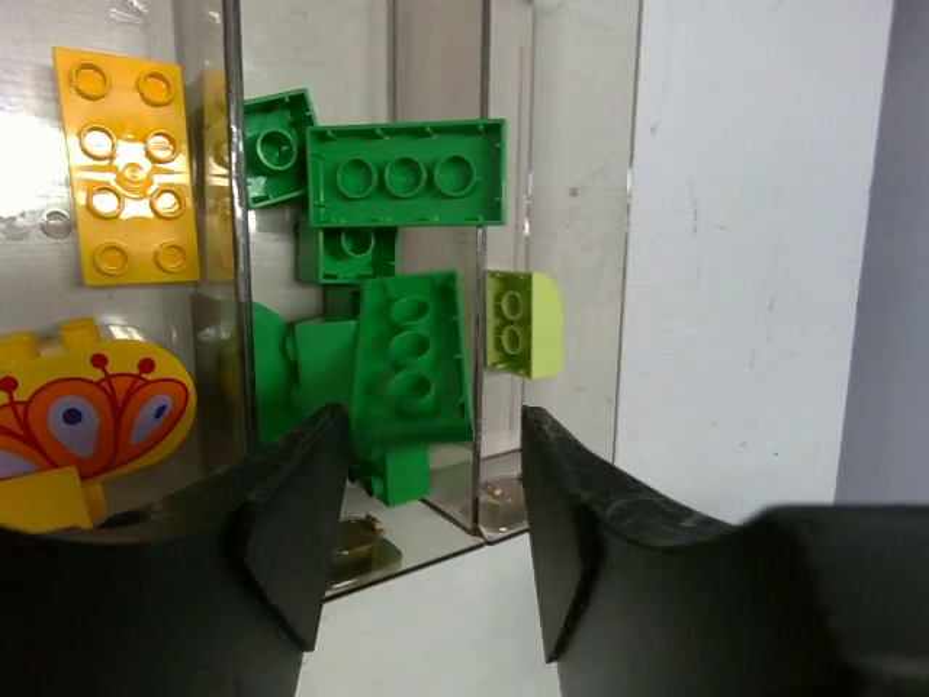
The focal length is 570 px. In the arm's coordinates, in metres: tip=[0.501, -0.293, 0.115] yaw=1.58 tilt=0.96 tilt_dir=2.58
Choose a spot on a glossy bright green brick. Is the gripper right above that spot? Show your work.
Glossy bright green brick: at (279, 116)
Going straight down, the gripper lands at: (433, 417)
Gap right in the picture ~ -0.012 m
Gap up in the picture ~ 0.089 m
Picture right, in the arm's axes = (cos(yaw), sin(yaw)) = (cos(1.58), sin(1.58)) = (-0.009, 1.000)
Picture up, in the arm's axes = (-sin(yaw), cos(yaw)) = (-1.000, -0.009)
Move = gap right * picture right + gap up * picture up = -0.012 * (-0.009, 1.000) + 0.089 * (-1.000, -0.009) = (-0.089, -0.013) m
Goal = tip + move = (0.501, -0.293) + (-0.089, -0.013) = (0.412, -0.306) m
Length of the move = sqrt((-0.089)**2 + (-0.013)**2) = 0.090 m
Lined up (within 0.02 m)? 0.090 >= 0.02, so no
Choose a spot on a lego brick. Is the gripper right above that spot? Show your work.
Lego brick: at (124, 116)
Going straight down, the gripper lands at: (433, 417)
Gap right in the picture ~ -0.057 m
Gap up in the picture ~ 0.083 m
Picture right, in the arm's axes = (cos(yaw), sin(yaw)) = (cos(1.58), sin(1.58)) = (-0.009, 1.000)
Picture up, in the arm's axes = (-sin(yaw), cos(yaw)) = (-1.000, -0.009)
Move = gap right * picture right + gap up * picture up = -0.057 * (-0.009, 1.000) + 0.083 * (-1.000, -0.009) = (-0.082, -0.058) m
Goal = tip + move = (0.501, -0.293) + (-0.082, -0.058) = (0.419, -0.351) m
Length of the move = sqrt((-0.082)**2 + (-0.058)**2) = 0.100 m
Lined up (within 0.02 m)? 0.100 >= 0.02, so no
